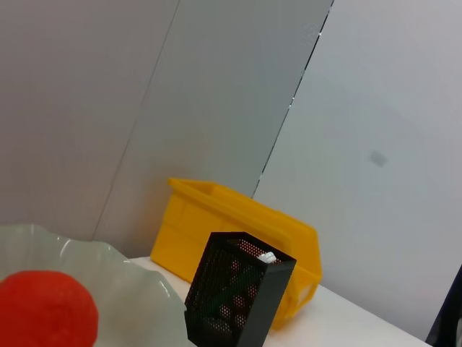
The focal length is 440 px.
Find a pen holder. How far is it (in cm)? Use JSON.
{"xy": [235, 301], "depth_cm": 42.2}
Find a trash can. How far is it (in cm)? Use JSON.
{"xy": [238, 223], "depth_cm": 54.8}
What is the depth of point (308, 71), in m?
0.880
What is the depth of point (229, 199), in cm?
68.9
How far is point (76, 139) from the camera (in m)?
0.491
